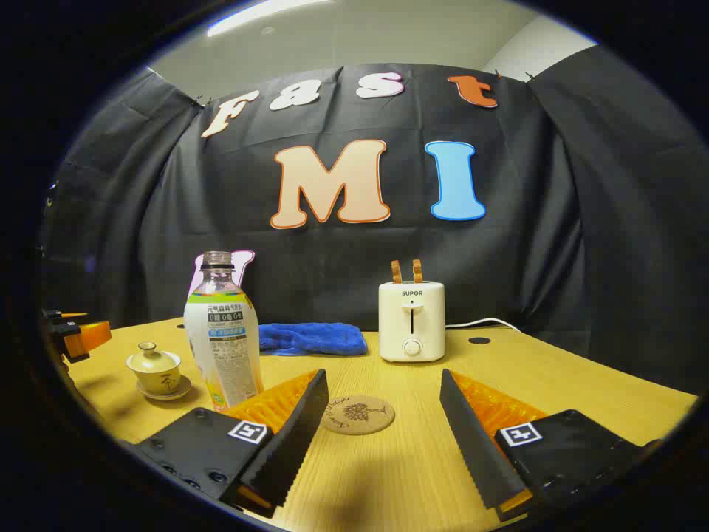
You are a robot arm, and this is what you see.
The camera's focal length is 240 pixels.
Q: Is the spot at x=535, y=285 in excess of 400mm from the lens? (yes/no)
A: yes
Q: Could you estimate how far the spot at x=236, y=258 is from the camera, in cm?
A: 84.5cm
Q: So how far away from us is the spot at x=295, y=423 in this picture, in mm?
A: 85mm
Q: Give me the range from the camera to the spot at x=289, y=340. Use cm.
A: 53.6cm
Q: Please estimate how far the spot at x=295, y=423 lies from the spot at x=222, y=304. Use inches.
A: 5.0in
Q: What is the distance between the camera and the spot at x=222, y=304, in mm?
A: 172mm
